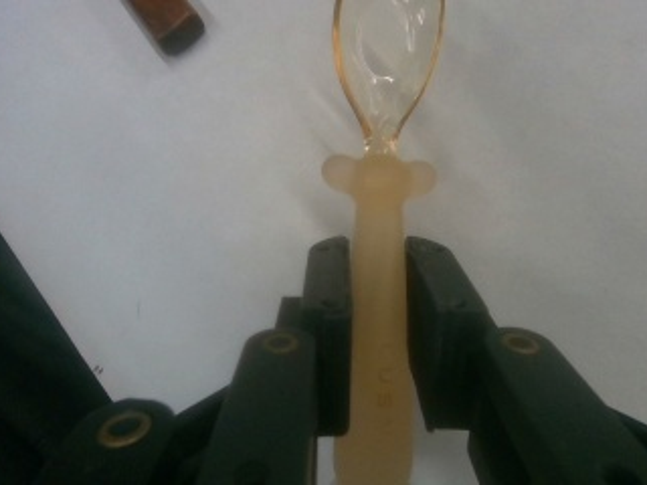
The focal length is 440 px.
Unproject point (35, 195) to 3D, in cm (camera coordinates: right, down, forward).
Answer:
(-9.6, -1.6, 14.9)

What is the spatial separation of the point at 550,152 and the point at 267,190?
0.084 metres

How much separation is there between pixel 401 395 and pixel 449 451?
45mm

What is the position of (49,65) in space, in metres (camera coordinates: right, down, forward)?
(-0.095, -0.062, 0.155)

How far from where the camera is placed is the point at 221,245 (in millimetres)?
136

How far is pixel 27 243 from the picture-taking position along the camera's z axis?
0.147m

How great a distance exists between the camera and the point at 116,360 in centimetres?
13.6

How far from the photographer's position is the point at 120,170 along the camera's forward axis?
145mm

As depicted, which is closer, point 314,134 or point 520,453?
point 520,453

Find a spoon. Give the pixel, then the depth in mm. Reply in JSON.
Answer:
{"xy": [375, 304], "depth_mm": 84}

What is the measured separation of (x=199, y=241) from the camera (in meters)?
0.137

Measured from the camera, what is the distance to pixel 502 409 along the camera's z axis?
5.8 centimetres

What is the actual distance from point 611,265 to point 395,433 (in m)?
0.081

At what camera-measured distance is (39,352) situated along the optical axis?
0.613 ft

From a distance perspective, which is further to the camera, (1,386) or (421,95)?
(1,386)

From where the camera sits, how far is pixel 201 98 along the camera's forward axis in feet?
0.471

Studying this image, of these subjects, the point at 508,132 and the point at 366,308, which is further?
the point at 508,132
